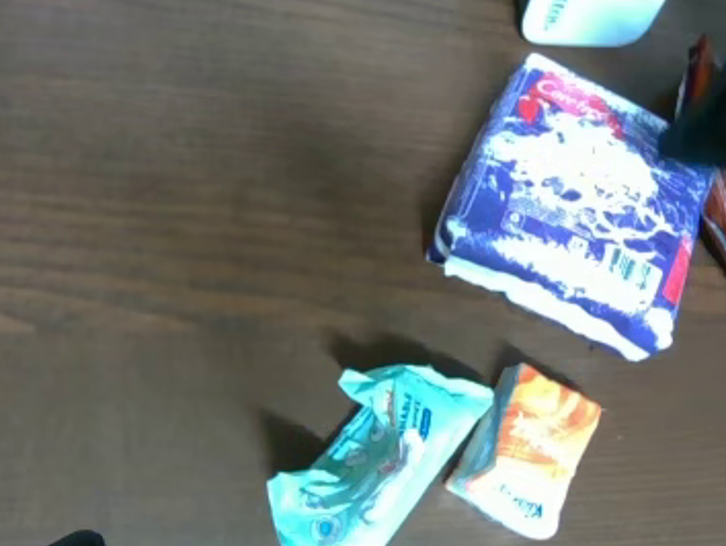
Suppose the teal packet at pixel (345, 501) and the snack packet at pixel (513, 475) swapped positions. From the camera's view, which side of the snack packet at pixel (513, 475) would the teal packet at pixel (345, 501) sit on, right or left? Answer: right
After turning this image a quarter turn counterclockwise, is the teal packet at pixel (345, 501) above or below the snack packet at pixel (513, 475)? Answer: below
